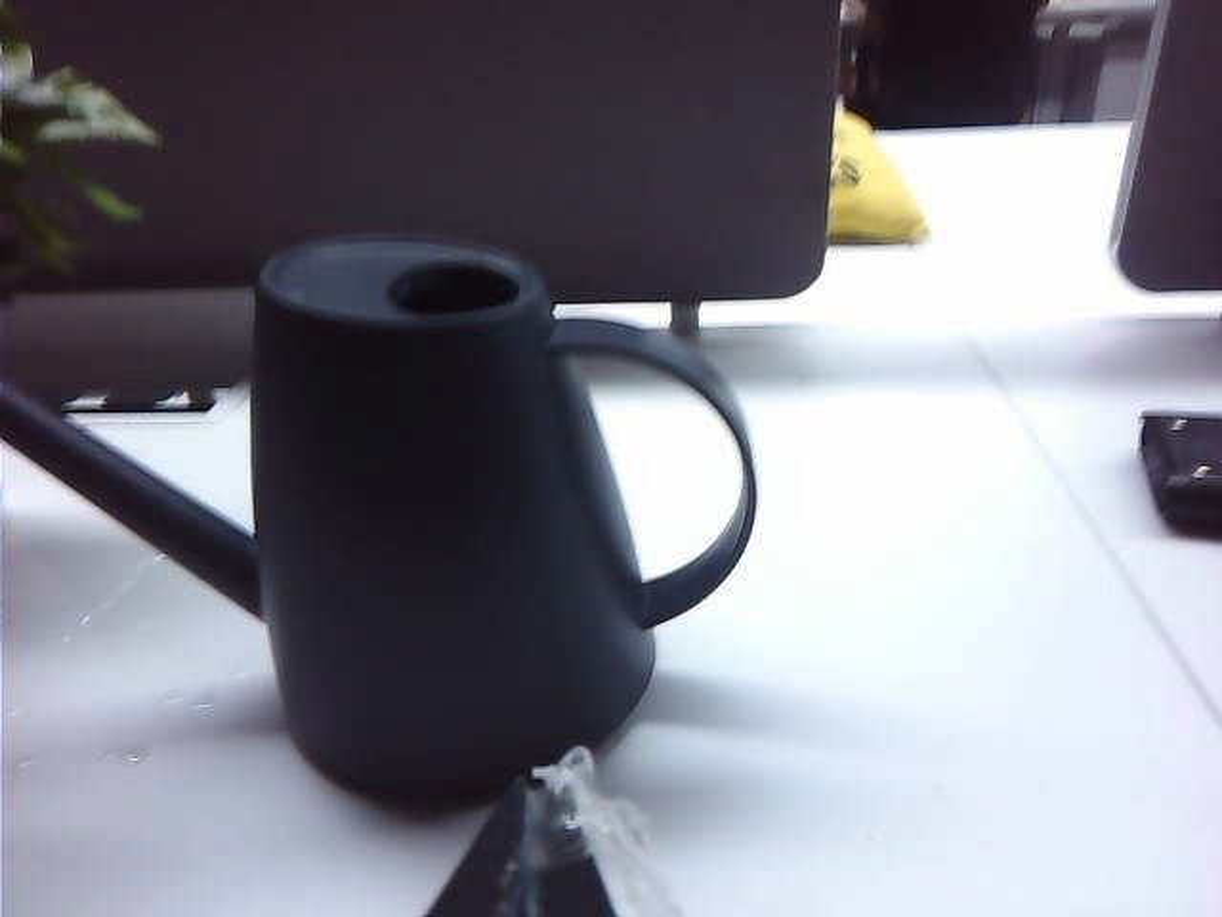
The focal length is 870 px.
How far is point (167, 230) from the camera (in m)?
0.65
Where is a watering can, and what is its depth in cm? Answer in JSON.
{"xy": [430, 537], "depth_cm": 26.1}
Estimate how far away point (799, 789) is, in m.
0.30
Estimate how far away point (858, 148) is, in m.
0.86
